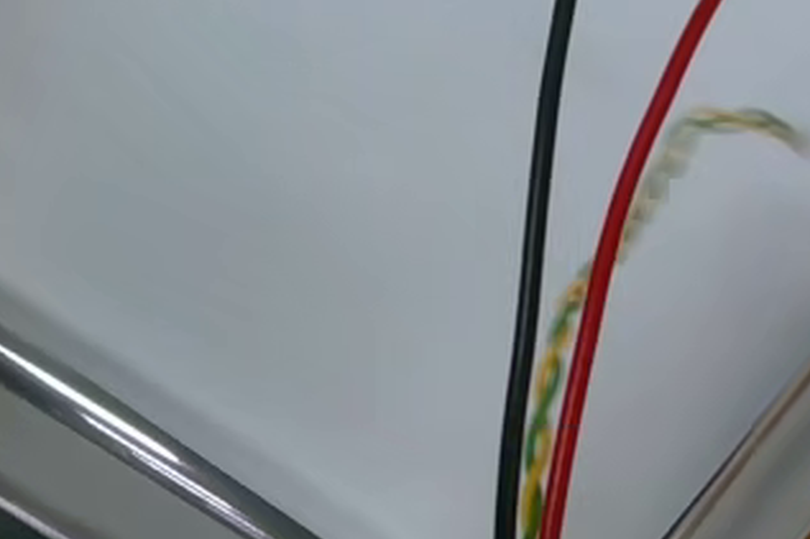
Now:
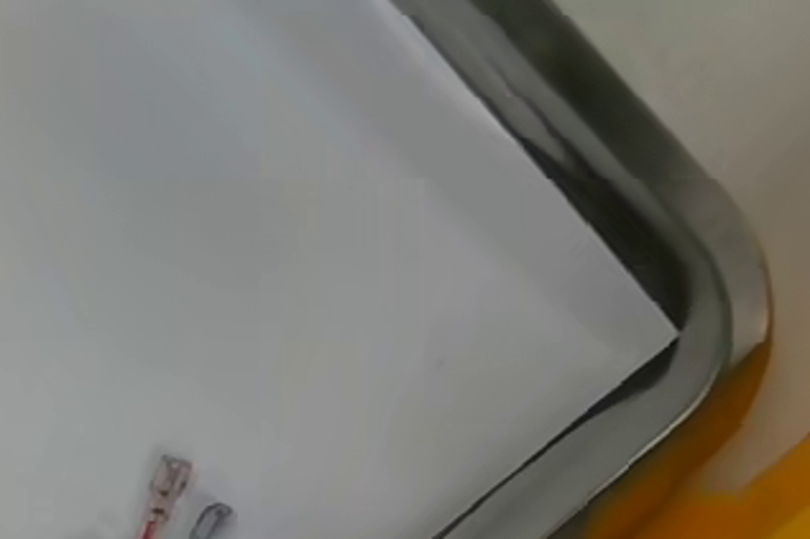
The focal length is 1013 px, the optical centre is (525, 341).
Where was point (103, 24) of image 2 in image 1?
out of view
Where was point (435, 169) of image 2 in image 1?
out of view
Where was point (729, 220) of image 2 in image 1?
out of view
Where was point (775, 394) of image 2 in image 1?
out of view
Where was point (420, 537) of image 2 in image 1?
out of view
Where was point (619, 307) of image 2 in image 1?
out of view
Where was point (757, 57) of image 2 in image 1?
out of view
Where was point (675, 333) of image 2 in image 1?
out of view
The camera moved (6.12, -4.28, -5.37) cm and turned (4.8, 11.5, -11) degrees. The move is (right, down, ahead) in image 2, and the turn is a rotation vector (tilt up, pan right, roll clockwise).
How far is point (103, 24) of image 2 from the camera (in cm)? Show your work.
Same point in image 1: out of view, so can't triangulate
Depth ≈ 22.9 cm
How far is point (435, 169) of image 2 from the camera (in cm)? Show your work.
Same point in image 1: out of view, so can't triangulate
Depth ≈ 23.6 cm
